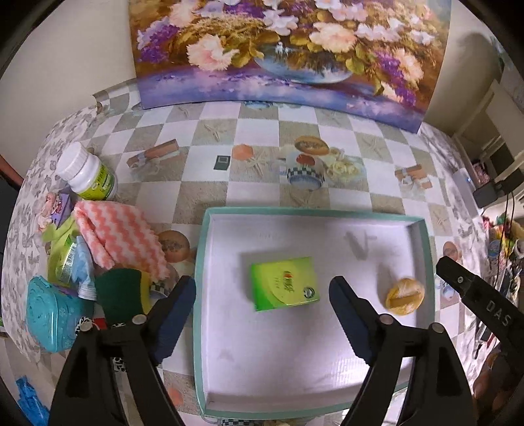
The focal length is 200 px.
1. Hey, how wide's the green tissue pack in centimetres? Digits only.
6
